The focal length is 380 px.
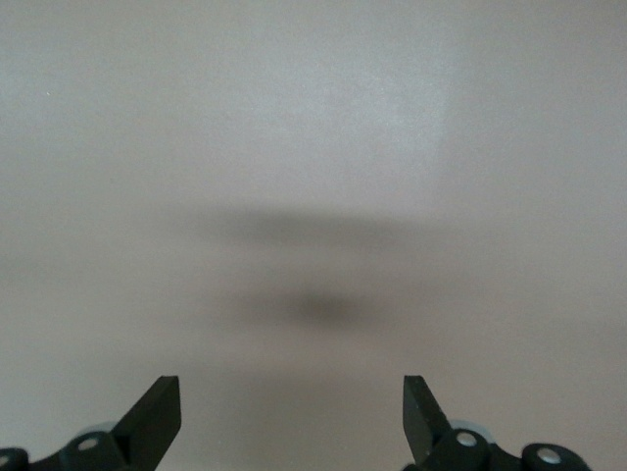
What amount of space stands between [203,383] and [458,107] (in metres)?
0.390

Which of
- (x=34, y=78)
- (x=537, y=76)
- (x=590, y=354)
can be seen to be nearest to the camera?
(x=537, y=76)

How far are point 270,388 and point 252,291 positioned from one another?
0.370 ft

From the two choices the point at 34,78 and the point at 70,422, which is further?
the point at 70,422

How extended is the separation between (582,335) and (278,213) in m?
0.338

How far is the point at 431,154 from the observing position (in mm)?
362

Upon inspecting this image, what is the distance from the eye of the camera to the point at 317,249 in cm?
38.5

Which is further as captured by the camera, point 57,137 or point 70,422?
point 70,422

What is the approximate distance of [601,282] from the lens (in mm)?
378

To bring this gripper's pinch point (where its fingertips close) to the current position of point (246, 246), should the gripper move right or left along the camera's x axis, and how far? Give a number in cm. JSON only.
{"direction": "left", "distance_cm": 6.1}

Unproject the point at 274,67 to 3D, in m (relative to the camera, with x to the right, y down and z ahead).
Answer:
(-0.039, -0.161, 0.353)

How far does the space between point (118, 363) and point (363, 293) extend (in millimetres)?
285

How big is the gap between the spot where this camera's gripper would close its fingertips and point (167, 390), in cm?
5.2

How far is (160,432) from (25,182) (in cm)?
37.4

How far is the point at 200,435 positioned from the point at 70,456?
38.3cm

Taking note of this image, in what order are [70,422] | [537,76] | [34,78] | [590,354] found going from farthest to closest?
[70,422] > [590,354] > [34,78] > [537,76]

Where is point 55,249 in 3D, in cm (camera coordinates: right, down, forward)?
(-27.7, 1.1, 39.9)

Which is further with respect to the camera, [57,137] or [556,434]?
[556,434]

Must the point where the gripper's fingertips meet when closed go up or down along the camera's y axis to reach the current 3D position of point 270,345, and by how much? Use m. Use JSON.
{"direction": "down", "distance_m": 0.052}

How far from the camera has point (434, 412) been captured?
11.9 centimetres

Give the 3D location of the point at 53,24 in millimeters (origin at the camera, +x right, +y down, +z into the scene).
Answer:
(-247, -203, 355)

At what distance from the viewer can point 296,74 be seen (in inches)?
13.91

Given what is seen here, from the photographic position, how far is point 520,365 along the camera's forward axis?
40.0cm

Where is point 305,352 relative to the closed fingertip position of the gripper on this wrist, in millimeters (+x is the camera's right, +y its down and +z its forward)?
(-2, 59, 244)

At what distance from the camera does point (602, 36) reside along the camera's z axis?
1.096 feet

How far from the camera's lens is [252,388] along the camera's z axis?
42.0 centimetres

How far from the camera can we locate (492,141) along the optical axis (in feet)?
1.170
